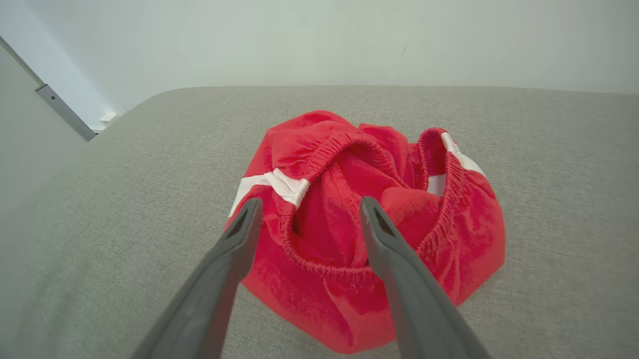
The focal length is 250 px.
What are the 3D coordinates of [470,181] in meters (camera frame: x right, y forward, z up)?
(0.103, 0.166, 0.011)

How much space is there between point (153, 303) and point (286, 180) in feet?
0.553

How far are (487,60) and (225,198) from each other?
500 millimetres

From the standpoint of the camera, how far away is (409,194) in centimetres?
15.1

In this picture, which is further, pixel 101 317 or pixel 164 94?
pixel 164 94

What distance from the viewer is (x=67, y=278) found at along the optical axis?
253 mm

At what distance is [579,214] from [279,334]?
0.240 metres

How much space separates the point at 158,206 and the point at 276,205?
0.187 m

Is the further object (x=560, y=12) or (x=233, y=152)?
(x=560, y=12)

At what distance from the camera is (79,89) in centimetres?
92.1

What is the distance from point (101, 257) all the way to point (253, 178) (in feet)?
0.685

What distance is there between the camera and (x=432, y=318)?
0.199 feet

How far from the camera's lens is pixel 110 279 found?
0.235 meters

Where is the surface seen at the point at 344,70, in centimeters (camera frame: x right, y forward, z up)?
(5.4, 53.2, 28.0)

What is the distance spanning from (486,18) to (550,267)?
42.7cm

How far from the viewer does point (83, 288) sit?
239 mm

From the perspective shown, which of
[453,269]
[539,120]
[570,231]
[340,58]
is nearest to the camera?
[453,269]

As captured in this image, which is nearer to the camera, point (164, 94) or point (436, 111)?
point (436, 111)

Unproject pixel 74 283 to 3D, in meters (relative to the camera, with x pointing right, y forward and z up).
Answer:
(-0.260, 0.246, -0.092)

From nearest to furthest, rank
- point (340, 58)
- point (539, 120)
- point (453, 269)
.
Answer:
point (453, 269) → point (539, 120) → point (340, 58)

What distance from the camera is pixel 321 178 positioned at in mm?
158

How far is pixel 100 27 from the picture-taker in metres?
0.664

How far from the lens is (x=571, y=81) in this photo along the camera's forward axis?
40.1 cm
